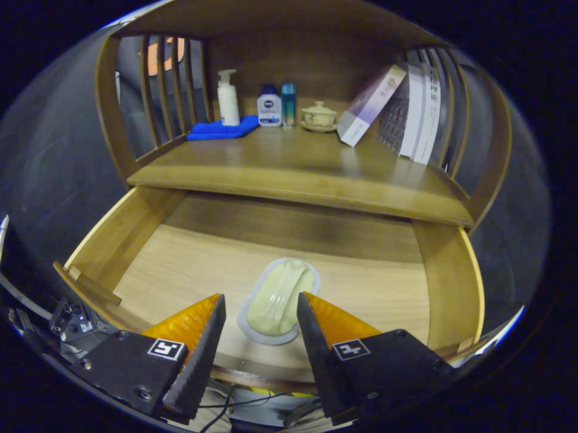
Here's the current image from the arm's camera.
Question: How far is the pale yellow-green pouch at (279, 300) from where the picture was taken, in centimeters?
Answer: 19.5 centimeters

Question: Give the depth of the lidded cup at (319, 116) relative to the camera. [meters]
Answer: 0.366 meters

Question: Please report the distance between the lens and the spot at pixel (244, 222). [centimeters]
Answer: 32.8 centimeters

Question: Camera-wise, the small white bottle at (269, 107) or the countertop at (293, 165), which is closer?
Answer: The countertop

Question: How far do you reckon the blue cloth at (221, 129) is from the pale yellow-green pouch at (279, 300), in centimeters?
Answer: 38.6 centimeters

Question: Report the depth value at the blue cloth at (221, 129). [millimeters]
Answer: 360 millimeters

